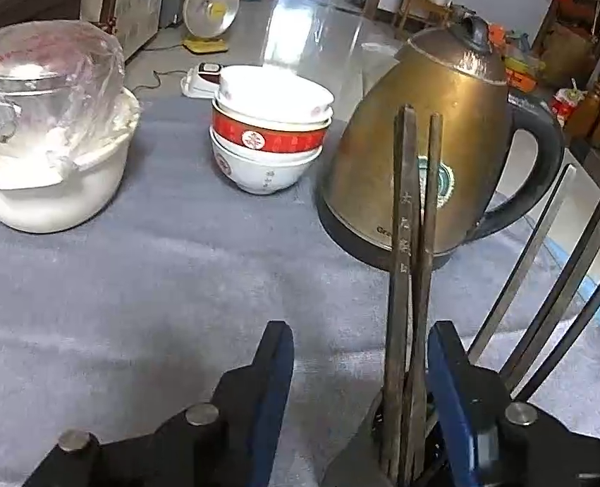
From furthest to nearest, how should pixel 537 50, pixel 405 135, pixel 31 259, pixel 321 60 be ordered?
pixel 537 50
pixel 321 60
pixel 31 259
pixel 405 135

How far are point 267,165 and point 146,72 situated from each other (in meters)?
1.912

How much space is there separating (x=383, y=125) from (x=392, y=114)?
1.2 cm

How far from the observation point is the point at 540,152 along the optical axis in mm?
367

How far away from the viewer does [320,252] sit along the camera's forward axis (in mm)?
410

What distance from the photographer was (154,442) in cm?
7.8

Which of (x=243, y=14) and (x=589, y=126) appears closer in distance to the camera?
(x=589, y=126)

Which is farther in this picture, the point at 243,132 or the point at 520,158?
the point at 520,158

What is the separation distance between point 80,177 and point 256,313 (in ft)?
0.588

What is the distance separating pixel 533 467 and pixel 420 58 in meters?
0.326

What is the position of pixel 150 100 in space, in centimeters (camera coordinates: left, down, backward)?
(20.8, -19.1, -54.5)

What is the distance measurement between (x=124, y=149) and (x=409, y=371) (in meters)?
0.307

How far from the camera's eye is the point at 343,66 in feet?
8.912

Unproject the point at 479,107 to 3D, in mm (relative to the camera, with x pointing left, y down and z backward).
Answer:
(-144, -111, -319)

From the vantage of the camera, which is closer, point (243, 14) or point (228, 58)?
point (228, 58)

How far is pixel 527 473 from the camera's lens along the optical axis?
64mm

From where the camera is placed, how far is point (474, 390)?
0.092 m

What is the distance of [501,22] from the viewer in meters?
3.868

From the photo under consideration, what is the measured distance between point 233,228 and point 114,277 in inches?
4.86

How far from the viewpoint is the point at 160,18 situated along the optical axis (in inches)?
92.17

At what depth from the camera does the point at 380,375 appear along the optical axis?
321 millimetres

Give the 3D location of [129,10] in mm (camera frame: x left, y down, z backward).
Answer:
(853, -1084, -1745)

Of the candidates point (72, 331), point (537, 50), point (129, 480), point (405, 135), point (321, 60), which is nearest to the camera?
point (129, 480)
